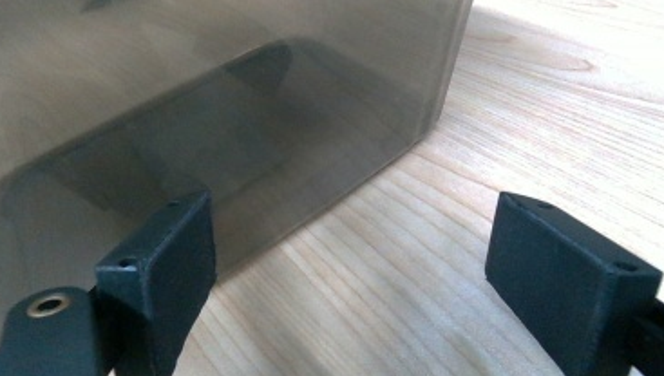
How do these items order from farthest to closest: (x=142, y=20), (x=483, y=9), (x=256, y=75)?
(x=483, y=9) > (x=256, y=75) > (x=142, y=20)

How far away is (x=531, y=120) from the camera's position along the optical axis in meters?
0.177

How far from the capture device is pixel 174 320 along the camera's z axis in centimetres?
7.1

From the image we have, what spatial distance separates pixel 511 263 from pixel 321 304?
61mm

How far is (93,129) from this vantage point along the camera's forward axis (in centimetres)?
6.8

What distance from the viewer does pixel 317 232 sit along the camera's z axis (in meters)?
0.147

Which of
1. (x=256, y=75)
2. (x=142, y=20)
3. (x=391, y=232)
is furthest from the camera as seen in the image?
(x=391, y=232)

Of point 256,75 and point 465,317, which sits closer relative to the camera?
point 256,75

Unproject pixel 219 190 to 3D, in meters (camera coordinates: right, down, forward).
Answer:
(-0.028, 0.001, 0.095)

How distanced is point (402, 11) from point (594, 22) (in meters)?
0.179

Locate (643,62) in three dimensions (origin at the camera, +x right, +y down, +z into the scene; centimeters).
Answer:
(14.8, -6.0, 19.6)

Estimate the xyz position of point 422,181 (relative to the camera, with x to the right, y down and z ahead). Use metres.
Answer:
(0.036, -0.002, 0.159)

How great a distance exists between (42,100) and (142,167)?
0.071ft

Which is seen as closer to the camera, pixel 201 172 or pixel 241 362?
pixel 201 172

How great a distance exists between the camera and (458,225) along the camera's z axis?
0.144 metres

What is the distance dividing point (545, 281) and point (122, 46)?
90mm

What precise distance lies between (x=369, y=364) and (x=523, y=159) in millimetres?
103

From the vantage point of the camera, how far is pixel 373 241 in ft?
0.468

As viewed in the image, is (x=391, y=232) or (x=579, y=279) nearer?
(x=579, y=279)

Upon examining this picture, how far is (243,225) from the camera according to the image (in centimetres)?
11.6

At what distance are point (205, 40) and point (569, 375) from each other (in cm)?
9.2

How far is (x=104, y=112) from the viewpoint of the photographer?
0.068 m

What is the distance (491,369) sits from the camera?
0.366ft
